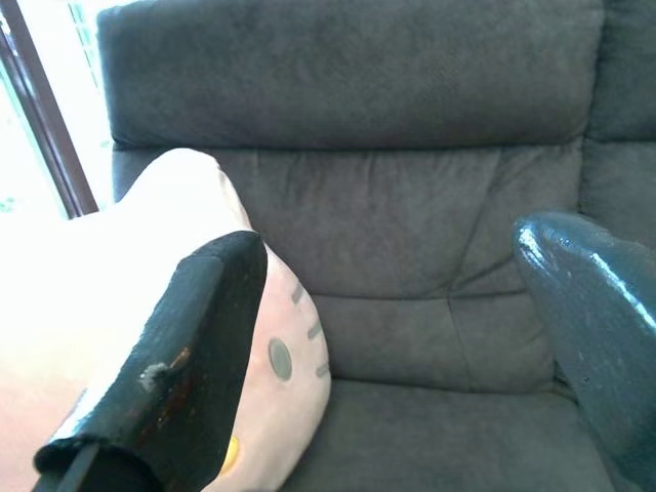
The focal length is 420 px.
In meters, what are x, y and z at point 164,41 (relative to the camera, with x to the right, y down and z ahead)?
(-0.220, -0.260, 0.554)

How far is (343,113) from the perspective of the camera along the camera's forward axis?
52.6 centimetres

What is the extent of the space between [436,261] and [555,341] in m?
0.452

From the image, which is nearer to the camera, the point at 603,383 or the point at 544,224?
the point at 603,383

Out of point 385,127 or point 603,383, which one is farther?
point 385,127

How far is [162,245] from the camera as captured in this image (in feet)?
1.252

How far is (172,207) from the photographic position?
1.421 ft

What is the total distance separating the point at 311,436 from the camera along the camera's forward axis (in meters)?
0.450

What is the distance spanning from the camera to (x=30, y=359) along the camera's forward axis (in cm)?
27.1

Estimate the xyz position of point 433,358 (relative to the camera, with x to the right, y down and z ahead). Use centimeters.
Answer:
(13.3, 15.6, 53.9)

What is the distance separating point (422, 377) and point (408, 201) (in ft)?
0.754

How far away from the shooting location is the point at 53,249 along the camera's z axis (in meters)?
0.330

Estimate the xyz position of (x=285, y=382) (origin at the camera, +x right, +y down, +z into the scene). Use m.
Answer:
(-0.044, 0.144, 0.412)

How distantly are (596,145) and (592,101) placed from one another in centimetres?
5.1

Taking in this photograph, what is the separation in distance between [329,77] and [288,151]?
0.374 feet

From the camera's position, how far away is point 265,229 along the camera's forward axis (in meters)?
0.566

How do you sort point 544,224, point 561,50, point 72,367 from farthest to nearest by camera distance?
1. point 561,50
2. point 72,367
3. point 544,224

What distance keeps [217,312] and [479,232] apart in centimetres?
49.9

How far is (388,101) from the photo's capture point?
50.9cm

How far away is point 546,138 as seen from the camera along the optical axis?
0.511 meters

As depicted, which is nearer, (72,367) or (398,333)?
(72,367)

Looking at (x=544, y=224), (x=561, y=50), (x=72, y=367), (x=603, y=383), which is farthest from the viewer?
(x=561, y=50)

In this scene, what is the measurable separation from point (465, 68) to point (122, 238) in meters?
0.407
